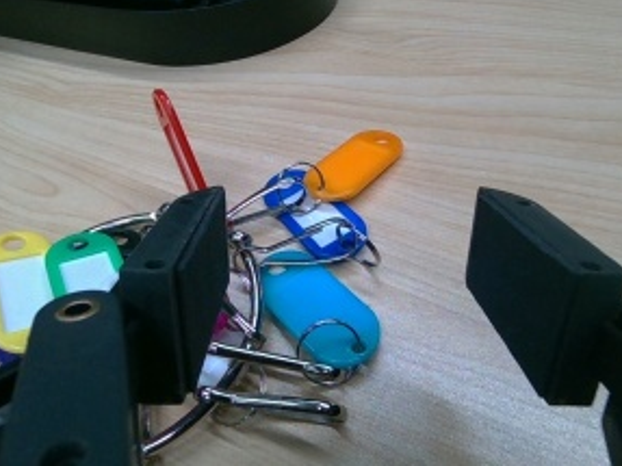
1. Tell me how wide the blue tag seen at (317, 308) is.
Approximately 2.2cm.
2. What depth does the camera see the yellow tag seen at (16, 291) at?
Approximately 14.1cm.
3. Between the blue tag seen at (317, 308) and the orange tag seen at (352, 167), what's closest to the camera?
The blue tag.
